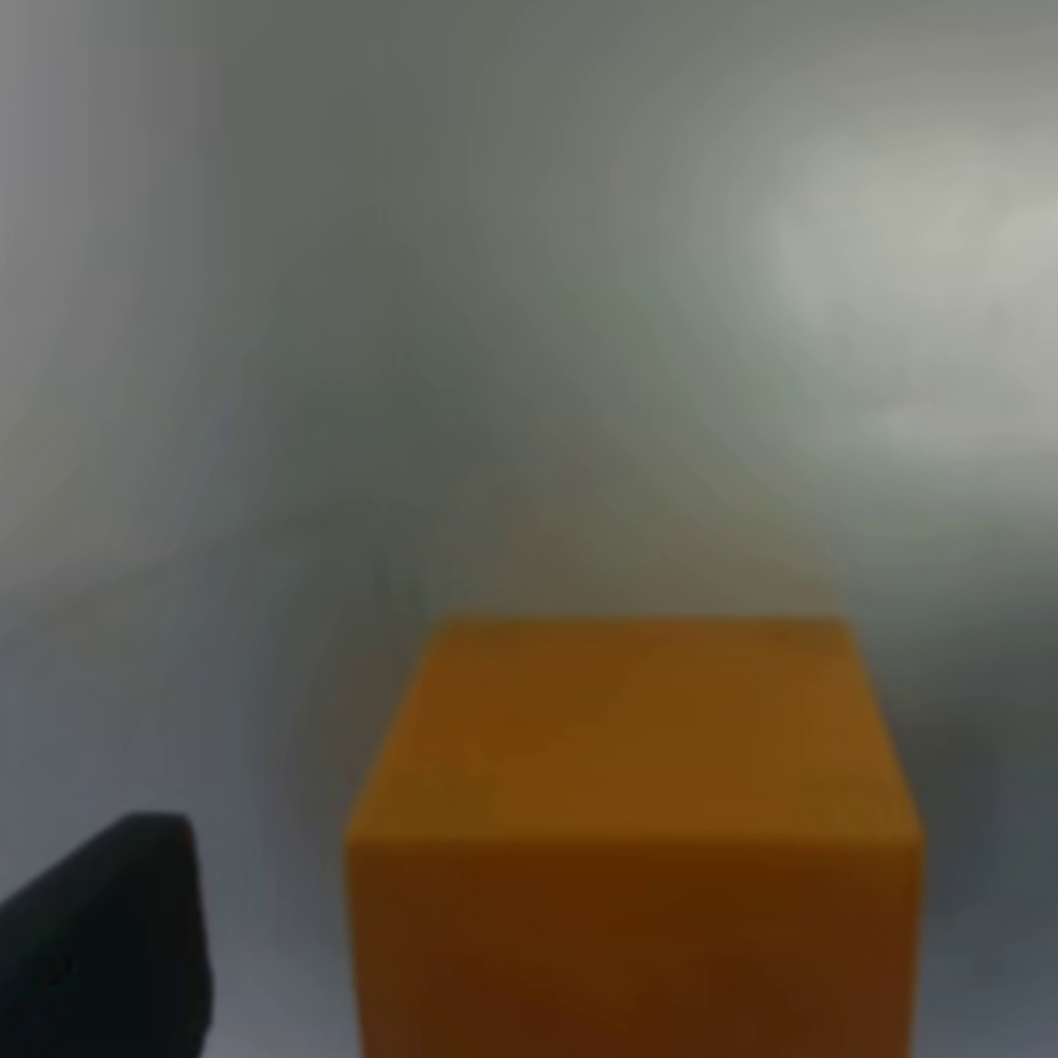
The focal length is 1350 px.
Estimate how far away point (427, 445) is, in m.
0.144
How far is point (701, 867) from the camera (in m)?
0.106
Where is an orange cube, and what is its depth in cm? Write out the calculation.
Pixel: (635, 847)
Endpoints: (349, 840), (922, 840)
Span in pixels = 922 - 349 = 573 px
True span ≈ 4.4 cm
Distance from the camera = focal length · true span / span in pixels = 1350 · 4.4 / 573 = 10.4 cm
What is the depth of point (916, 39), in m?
0.128
